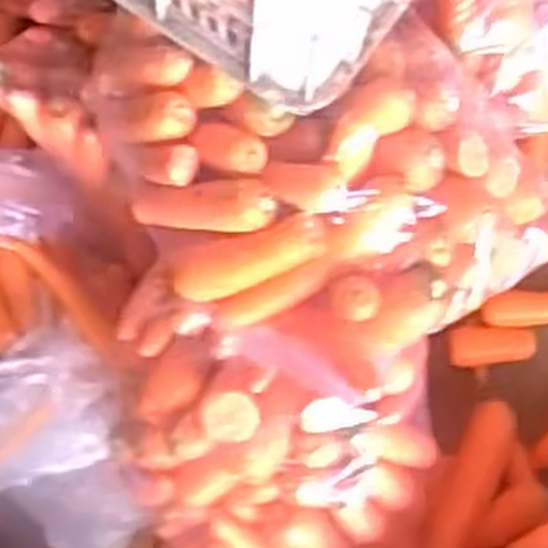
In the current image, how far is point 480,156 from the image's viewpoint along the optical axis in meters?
0.836

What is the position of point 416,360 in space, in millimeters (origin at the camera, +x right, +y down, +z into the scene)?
(129, 78, 952)

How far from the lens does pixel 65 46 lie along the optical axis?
113.4 cm

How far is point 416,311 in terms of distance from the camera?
816 millimetres

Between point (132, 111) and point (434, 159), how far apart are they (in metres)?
0.248

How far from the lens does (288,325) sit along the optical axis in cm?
89.0

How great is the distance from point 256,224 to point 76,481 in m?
0.421

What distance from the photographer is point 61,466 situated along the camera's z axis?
42.39 inches

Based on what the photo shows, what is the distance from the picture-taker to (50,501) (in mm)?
1109

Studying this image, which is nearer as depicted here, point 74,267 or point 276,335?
point 276,335

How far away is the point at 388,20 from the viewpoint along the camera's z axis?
815mm

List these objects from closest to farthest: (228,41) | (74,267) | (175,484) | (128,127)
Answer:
1. (228,41)
2. (128,127)
3. (175,484)
4. (74,267)

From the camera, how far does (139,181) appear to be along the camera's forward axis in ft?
2.957

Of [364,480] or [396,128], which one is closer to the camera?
[396,128]

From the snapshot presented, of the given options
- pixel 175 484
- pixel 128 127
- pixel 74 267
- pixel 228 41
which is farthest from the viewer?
pixel 74 267

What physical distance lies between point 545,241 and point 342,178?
0.225 metres

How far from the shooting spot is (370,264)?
32.59 inches

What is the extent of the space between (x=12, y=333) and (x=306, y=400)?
1.363 feet

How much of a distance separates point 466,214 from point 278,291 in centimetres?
16.6

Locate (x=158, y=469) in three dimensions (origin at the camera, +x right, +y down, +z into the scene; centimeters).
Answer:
(-10.1, 17.3, 97.2)

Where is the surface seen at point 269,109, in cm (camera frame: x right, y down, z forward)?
(-0.3, -12.6, 81.3)

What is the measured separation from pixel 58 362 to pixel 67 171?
19.5 cm
